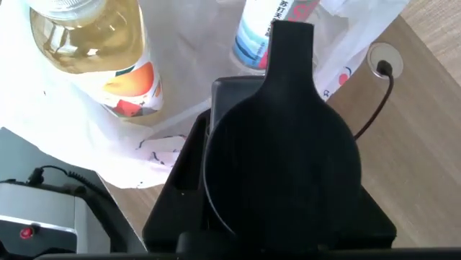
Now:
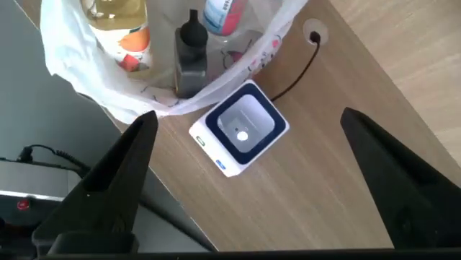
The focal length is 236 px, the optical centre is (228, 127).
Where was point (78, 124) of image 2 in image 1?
hidden
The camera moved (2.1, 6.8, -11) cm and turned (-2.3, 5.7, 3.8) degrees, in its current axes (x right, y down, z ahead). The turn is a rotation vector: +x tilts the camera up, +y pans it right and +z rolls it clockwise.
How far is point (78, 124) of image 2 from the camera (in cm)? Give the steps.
Same point in image 1: hidden, so can't triangulate
Depth ≈ 75.5 cm
